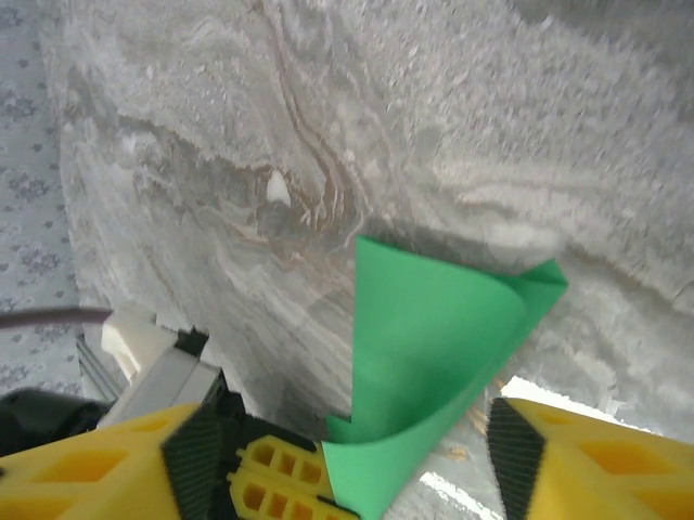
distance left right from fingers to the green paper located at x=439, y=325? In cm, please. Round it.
right 3
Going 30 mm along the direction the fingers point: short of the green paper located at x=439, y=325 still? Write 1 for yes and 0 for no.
1
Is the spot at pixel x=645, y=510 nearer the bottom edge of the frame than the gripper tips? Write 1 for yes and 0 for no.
1
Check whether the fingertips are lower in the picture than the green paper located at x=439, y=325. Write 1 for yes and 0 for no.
1
